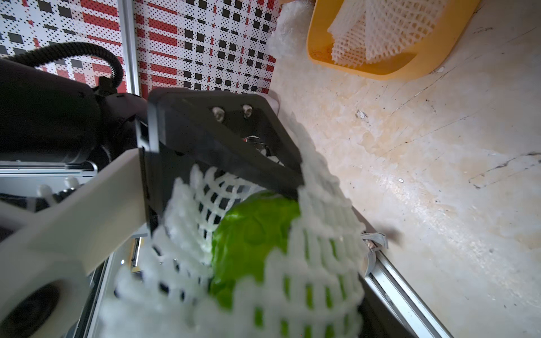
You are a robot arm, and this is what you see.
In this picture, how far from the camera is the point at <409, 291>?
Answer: about 270 millimetres
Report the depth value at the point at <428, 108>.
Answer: about 252 millimetres
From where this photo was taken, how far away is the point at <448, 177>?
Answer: about 234 millimetres
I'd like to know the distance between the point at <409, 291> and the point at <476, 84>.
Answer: about 261 millimetres
